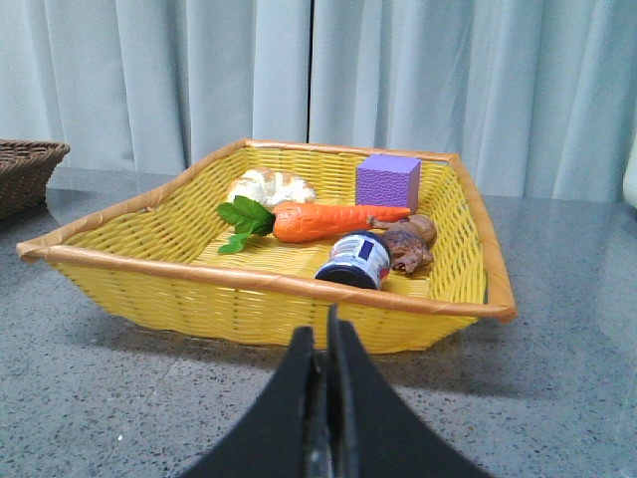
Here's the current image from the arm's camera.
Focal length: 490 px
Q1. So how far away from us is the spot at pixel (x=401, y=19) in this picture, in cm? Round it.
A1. About 69 centimetres.

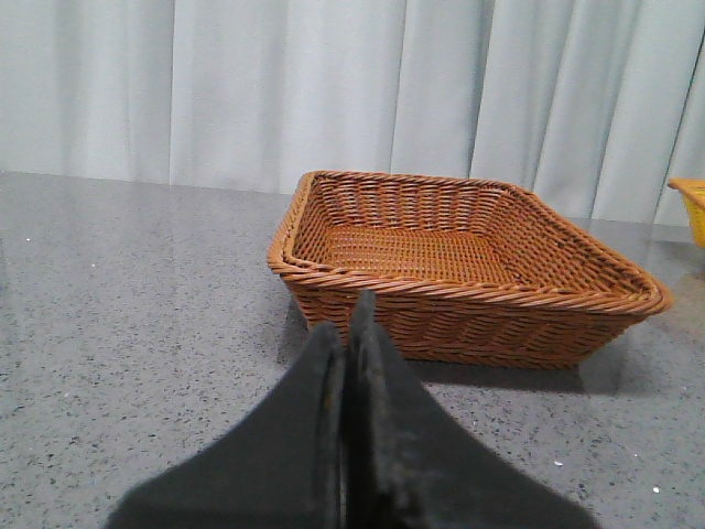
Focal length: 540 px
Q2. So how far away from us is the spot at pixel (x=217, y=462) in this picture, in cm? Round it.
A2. About 6 centimetres.

